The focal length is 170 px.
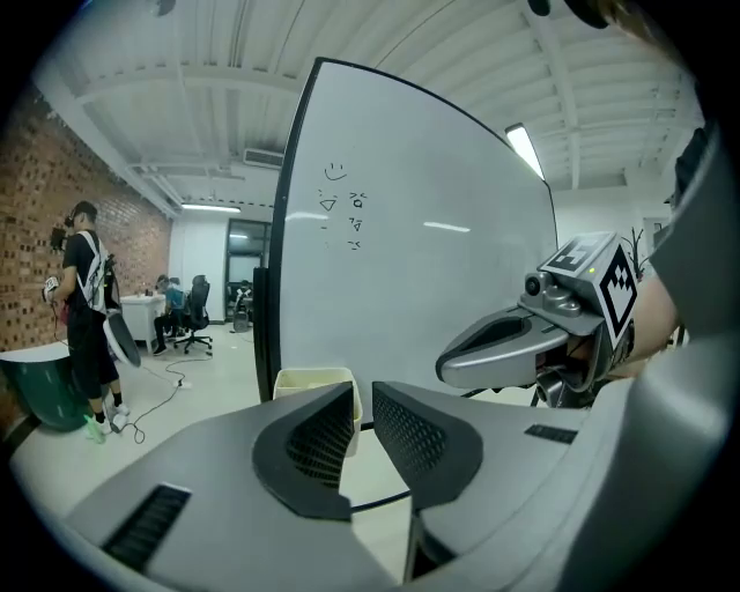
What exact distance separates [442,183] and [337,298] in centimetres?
35.2

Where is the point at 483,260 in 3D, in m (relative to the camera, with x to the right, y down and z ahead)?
(0.307, -0.083, 0.400)

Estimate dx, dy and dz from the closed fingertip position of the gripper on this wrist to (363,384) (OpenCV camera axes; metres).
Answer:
(-0.013, 0.126, 0.206)

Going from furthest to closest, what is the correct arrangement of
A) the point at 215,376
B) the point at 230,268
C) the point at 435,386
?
the point at 230,268 → the point at 215,376 → the point at 435,386

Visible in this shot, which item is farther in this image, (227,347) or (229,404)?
(227,347)

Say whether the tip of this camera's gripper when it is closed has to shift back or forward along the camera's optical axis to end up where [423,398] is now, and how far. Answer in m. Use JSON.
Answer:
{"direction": "back", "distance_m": 0.036}

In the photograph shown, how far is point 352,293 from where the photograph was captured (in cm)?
29.9

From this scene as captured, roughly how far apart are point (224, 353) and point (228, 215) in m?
2.600

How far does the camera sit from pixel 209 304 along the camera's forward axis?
2661mm

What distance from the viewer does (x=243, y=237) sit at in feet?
9.779

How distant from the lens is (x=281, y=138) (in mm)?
1620

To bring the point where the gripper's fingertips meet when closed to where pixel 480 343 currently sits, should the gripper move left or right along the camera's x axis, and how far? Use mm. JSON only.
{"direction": "right", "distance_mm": 100}

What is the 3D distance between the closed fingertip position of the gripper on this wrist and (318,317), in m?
0.195

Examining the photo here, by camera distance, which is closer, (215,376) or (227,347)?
(215,376)

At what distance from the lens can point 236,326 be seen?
2832 mm

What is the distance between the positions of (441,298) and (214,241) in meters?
3.990

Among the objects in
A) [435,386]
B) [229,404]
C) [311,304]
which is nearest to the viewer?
[311,304]

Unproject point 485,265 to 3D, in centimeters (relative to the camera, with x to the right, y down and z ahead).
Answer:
(31.1, -7.1, 40.2)

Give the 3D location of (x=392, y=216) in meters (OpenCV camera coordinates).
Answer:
(0.050, -0.144, 0.314)

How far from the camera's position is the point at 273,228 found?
0.251 metres

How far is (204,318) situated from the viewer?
2.116 m

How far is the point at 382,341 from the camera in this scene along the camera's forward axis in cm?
32.2

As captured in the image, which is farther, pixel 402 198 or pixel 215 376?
pixel 215 376

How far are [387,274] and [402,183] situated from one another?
0.192 m

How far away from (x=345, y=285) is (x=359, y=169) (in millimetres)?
220

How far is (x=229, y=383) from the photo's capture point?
147.4 centimetres

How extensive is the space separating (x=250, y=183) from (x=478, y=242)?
132.53 inches
